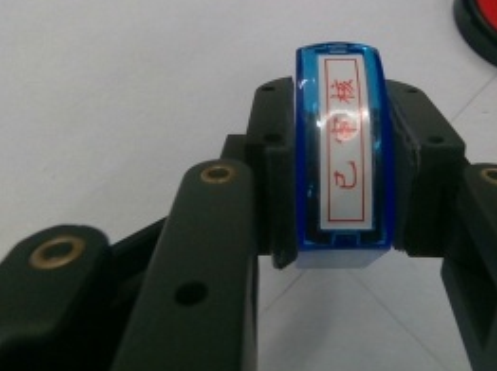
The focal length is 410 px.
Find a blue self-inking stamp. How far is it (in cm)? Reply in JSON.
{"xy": [344, 165], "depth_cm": 9.7}
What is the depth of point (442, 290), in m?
0.15
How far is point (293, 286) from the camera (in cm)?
14.8
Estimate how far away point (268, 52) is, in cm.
18.8
